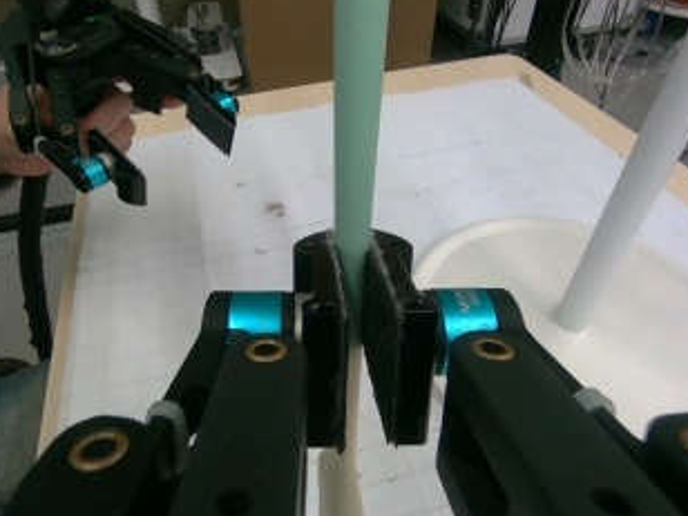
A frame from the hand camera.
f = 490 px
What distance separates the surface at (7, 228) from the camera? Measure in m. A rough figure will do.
1.39 m

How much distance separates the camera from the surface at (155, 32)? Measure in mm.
277 mm

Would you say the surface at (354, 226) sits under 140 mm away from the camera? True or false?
true

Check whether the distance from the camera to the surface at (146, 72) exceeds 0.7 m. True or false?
false

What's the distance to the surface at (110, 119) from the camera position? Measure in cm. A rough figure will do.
30 cm

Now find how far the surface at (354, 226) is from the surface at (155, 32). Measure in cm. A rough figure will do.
24 cm

